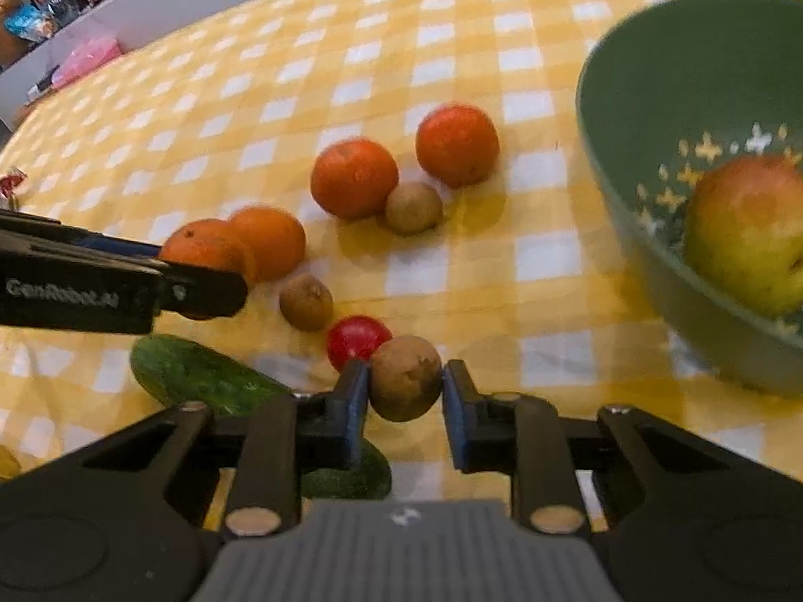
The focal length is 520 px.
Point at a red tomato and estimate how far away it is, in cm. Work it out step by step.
Pixel: (354, 337)
Endpoints: (331, 361), (375, 320)
Span in pixels = sqrt((375 - 331)^2 + (361 - 320)^2) = 60 px
True span: about 2.6 cm
Distance from the camera = focal length * true span / span in pixels = 520 * 2.6 / 60 = 22.5 cm
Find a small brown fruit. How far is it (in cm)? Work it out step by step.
Pixel: (304, 300)
Endpoints: (288, 322), (324, 286)
Span in pixels = sqrt((324 - 288)^2 + (322 - 286)^2) = 51 px
True span: about 2.5 cm
Distance from the camera = focal length * true span / span in pixels = 520 * 2.5 / 51 = 25.5 cm
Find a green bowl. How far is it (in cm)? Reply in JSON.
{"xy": [719, 72], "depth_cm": 21.5}
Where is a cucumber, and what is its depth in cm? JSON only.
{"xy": [173, 368], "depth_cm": 21.1}
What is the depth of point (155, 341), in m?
0.231
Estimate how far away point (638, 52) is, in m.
0.202
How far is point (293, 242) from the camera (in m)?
0.258
